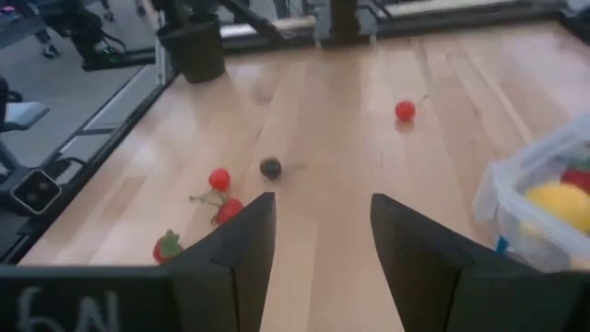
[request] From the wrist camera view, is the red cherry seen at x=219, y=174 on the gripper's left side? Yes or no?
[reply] yes
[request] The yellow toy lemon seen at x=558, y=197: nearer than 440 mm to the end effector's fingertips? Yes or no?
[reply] yes
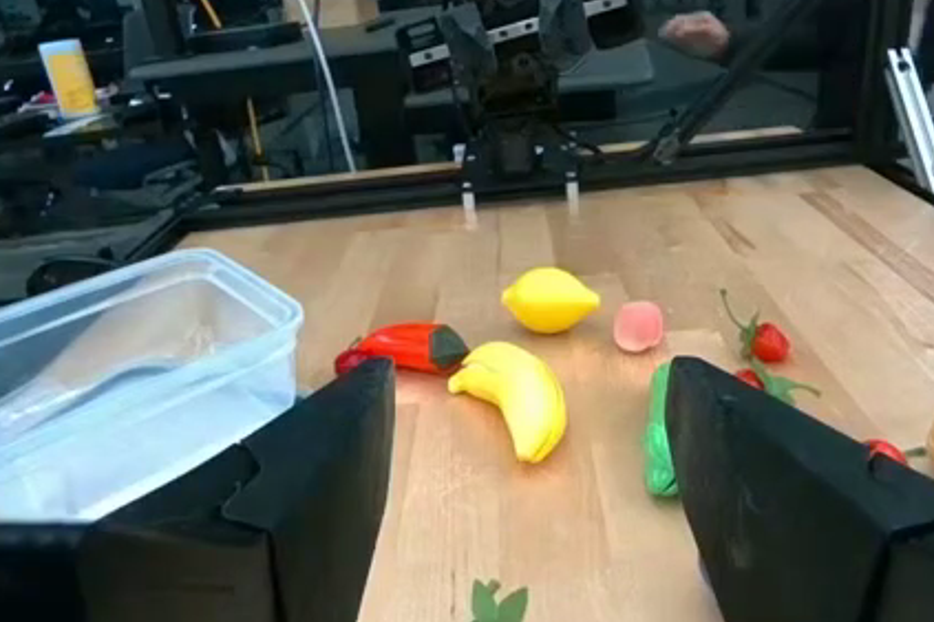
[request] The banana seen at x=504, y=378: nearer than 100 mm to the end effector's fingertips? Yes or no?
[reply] no
